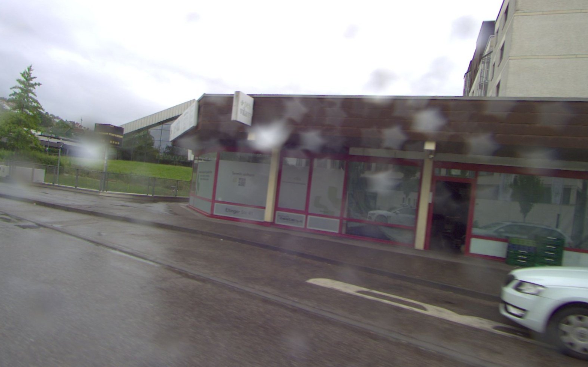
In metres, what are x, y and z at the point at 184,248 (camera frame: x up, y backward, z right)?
(-1.37, -8.03, -2.41)

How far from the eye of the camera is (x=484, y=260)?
1062 centimetres

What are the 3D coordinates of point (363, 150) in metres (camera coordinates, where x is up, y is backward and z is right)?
(1.04, -12.39, 2.29)

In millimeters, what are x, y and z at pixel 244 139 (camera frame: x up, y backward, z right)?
(1524, -13423, -1817)

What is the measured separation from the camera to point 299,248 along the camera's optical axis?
29.5 feet

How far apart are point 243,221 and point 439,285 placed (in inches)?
315

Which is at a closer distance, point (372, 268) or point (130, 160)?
point (372, 268)

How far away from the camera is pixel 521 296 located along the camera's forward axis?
16.4 feet

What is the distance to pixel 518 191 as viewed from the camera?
10937 mm

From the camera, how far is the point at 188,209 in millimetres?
17276

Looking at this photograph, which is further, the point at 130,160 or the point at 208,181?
the point at 130,160

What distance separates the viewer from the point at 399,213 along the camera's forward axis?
11.9 metres

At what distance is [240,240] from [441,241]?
9984 mm

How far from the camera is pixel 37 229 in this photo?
323 inches

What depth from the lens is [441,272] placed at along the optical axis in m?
8.07

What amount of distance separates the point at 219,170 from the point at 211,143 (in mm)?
1795

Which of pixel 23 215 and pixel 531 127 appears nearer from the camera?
pixel 531 127

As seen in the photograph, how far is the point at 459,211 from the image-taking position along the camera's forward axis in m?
14.6

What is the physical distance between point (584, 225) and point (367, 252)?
6130 mm

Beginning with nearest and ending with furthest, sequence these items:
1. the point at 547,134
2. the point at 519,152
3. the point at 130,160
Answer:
the point at 547,134 → the point at 519,152 → the point at 130,160

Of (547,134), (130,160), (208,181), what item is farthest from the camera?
(130,160)

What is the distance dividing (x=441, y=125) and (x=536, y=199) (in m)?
3.96

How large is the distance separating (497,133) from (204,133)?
8882 millimetres
